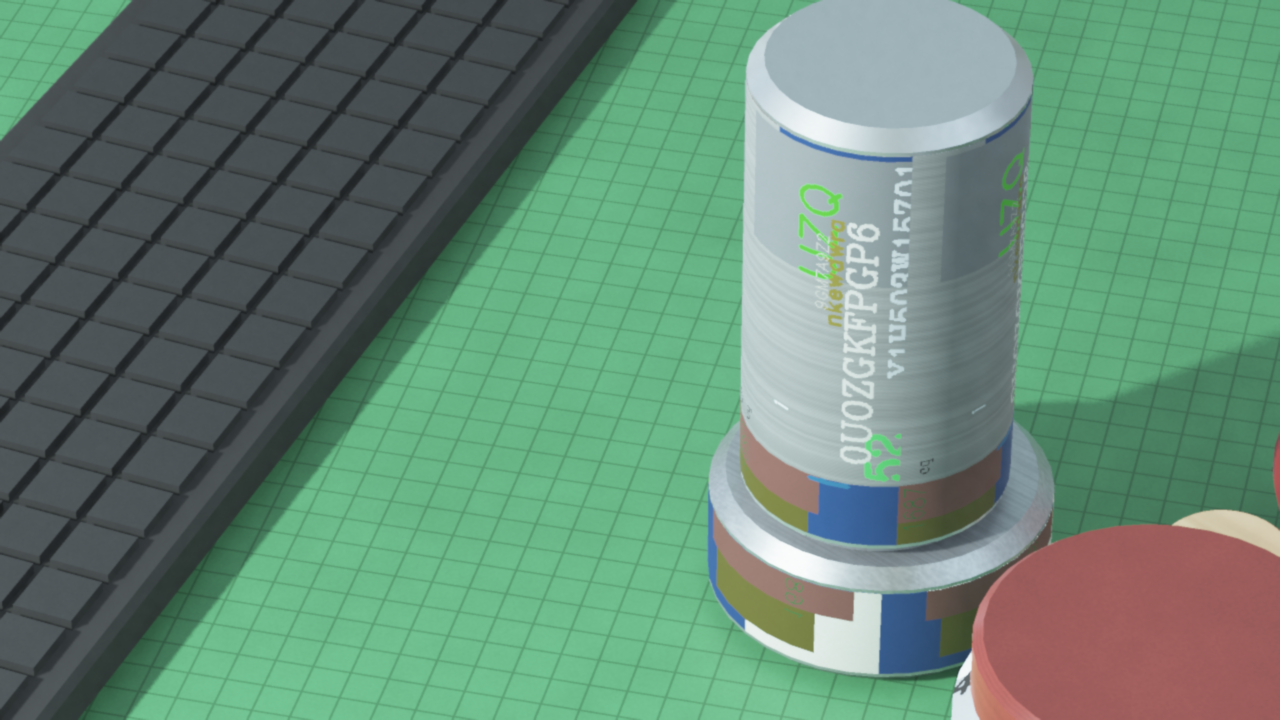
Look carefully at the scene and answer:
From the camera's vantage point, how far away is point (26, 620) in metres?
1.141

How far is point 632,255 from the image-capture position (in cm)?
129.3

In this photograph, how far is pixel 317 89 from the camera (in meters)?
1.328

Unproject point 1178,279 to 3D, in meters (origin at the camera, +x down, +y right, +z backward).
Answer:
(-0.022, 0.146, -1.284)

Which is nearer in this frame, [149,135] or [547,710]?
[547,710]

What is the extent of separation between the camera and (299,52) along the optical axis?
1343mm

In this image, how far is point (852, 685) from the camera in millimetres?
1147

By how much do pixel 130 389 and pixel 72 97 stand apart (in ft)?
0.457

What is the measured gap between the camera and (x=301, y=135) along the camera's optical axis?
1.309m

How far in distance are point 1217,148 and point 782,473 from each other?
0.260 meters

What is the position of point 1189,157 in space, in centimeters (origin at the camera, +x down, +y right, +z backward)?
(-5.7, 15.5, -133.1)

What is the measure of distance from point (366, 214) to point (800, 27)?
0.219m

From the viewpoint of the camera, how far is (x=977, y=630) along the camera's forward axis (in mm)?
931

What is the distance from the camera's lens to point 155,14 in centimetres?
135.9

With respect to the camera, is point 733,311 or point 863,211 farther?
point 733,311

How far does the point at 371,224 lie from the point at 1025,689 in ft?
1.316

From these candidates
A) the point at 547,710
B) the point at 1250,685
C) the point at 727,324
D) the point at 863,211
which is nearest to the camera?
the point at 1250,685
